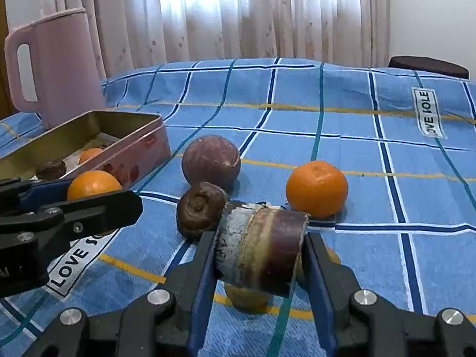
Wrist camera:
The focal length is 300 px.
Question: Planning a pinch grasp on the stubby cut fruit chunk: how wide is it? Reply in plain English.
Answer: The breadth of the stubby cut fruit chunk is about 3.0 cm.

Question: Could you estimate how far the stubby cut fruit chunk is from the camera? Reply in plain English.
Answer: In camera coordinates, the stubby cut fruit chunk has a depth of 9.8 cm.

